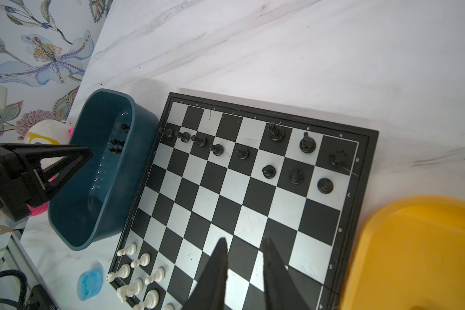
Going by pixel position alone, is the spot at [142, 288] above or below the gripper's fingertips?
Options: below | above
below
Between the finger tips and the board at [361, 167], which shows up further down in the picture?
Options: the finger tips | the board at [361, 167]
the finger tips
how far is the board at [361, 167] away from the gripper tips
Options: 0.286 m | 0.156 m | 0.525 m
0.156 m
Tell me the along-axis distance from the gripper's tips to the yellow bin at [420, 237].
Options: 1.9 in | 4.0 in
1.9 in
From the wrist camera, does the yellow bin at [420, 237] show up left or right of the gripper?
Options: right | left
right
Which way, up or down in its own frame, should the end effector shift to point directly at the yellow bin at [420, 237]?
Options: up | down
down
